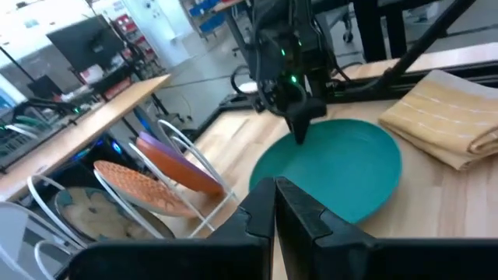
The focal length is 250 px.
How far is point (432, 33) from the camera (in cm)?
41.1
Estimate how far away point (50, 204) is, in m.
0.358
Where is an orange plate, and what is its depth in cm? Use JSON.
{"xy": [175, 166], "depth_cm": 43.3}
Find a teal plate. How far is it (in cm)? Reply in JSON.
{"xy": [343, 166], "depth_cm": 44.1}
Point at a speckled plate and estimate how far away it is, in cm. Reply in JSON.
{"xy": [89, 210], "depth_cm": 42.0}
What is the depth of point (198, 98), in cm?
382.3
